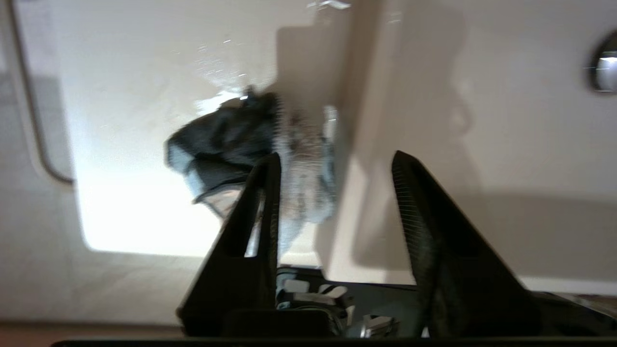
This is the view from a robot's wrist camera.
Camera distance of the spot at (28, 18)?
approx. 23.6cm
The towel at (231, 140) is how far from the camera?
approx. 25.0cm
Is the spot at (339, 83) or the spot at (480, 224) the nearer one?
the spot at (339, 83)
For this image, determine the depth of the spot at (529, 184).
approx. 35.7cm
Say how far the spot at (516, 212) is from the towel at (231, 140).
approx. 33.1cm
Work out how far the spot at (339, 83) is from the spot at (28, 18).
approx. 24.4cm
Does the spot at (516, 212) fall at a range of less than 67cm from the camera? Write 1 for yes and 0 for no.
1
